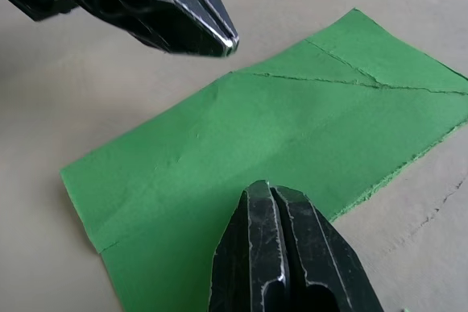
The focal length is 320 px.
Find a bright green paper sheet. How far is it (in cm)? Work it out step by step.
Pixel: (326, 118)
Edge pixels: (103, 258), (441, 64)
Size in pixels = sqrt((441 - 103)^2 + (258 - 64)^2) = 390 px
True size: about 14.9 cm
Depth = focal length * true size / size in pixels = 320 * 14.9 / 390 = 12.2 cm
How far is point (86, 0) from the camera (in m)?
0.095
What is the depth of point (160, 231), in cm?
10.3
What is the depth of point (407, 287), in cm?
8.6
